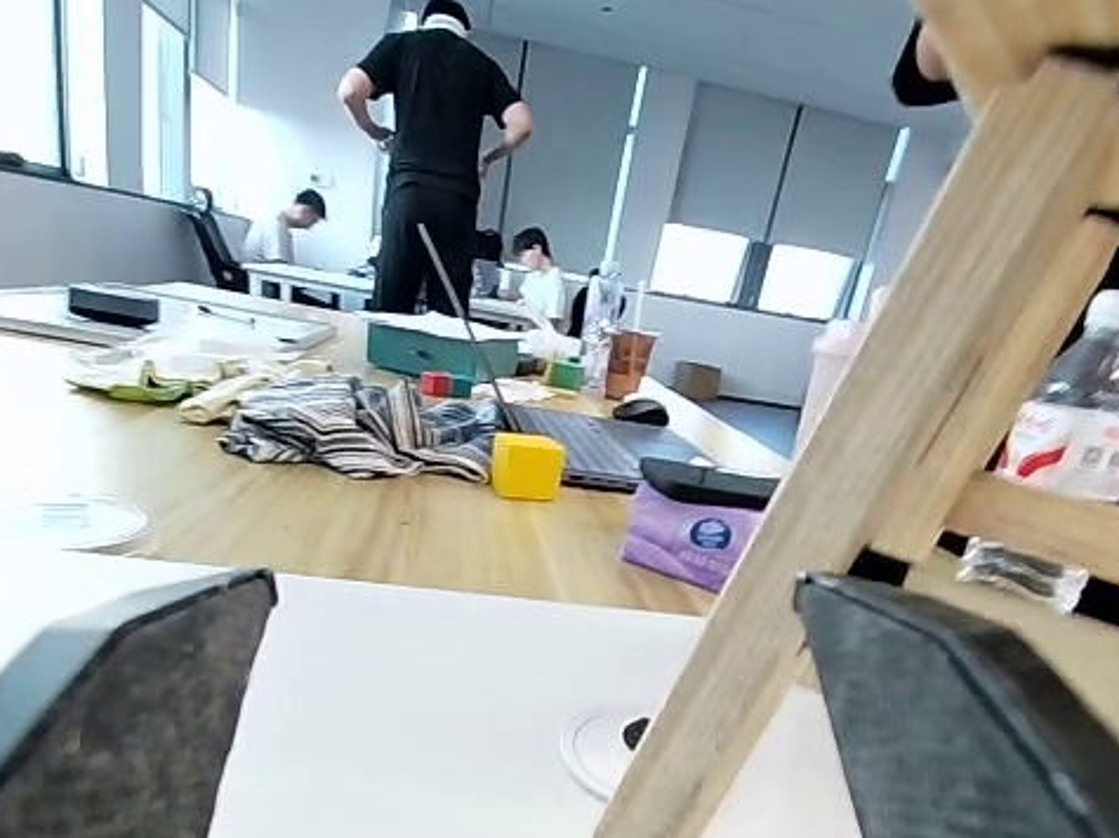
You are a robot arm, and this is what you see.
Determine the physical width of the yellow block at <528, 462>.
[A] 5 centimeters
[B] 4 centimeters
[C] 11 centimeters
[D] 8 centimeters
A
